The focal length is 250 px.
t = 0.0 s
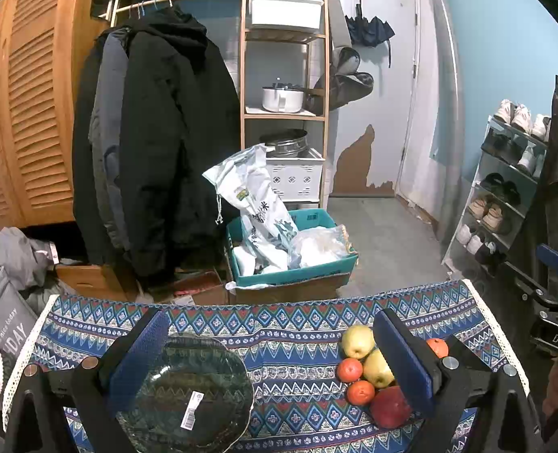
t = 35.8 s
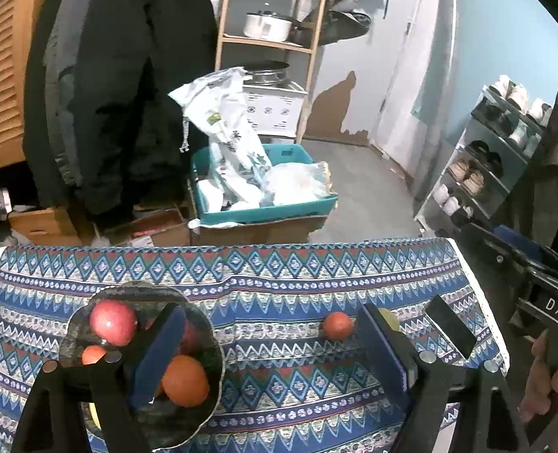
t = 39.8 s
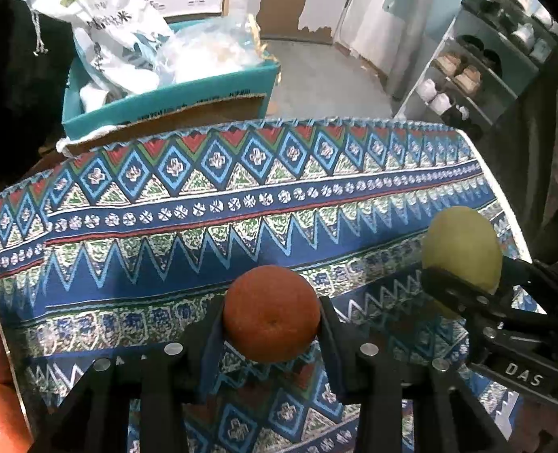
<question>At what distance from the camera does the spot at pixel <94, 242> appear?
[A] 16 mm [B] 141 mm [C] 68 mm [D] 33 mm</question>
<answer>[B]</answer>
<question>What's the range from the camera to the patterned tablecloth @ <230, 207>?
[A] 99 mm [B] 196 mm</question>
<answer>[B]</answer>
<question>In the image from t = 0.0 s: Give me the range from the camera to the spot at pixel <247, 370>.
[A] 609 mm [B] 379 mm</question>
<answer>[B]</answer>
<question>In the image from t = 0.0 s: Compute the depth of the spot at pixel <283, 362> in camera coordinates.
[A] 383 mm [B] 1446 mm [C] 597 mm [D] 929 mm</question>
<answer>[A]</answer>
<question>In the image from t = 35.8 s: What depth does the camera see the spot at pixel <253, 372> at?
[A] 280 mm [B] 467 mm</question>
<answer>[A]</answer>
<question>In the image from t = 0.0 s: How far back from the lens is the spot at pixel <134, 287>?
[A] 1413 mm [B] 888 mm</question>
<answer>[B]</answer>
